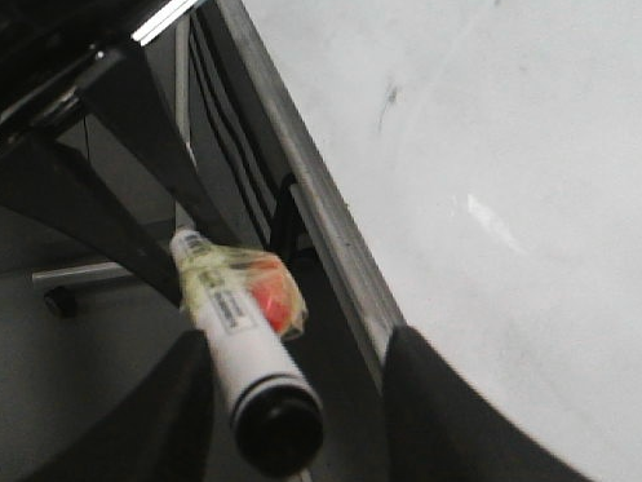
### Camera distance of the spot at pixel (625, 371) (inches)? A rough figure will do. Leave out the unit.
10

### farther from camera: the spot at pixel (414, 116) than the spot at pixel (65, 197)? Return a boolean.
true

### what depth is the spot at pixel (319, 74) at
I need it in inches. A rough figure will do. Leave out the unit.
16

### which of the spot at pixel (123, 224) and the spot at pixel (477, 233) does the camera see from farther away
spot at pixel (477, 233)

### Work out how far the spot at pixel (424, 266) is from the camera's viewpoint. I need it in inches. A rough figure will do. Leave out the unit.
12

